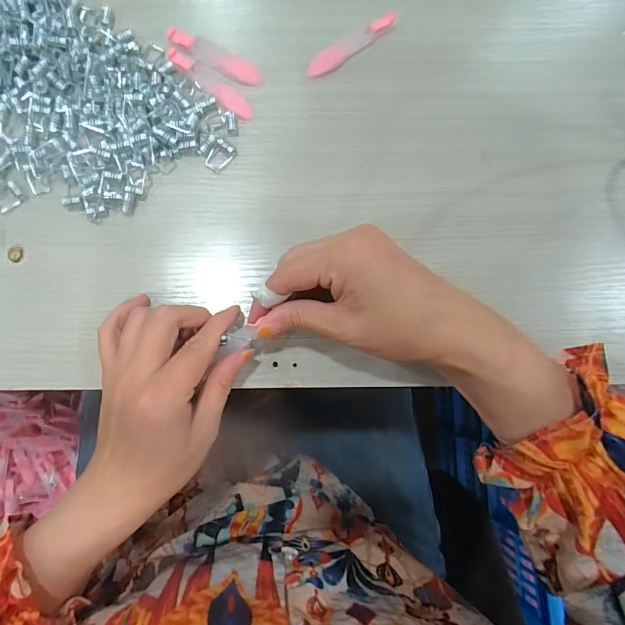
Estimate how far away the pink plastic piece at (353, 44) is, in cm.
31.1
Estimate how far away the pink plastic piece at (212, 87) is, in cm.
30.6
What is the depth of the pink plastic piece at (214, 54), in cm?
30.8
